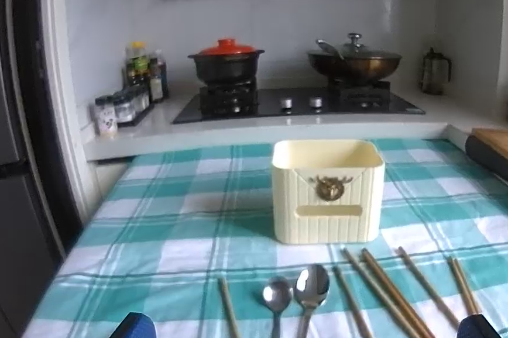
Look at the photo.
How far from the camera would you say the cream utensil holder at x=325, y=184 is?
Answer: 50.0 cm
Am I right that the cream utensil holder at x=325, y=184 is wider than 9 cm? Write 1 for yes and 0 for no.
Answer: 1
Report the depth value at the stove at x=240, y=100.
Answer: 110.5 cm
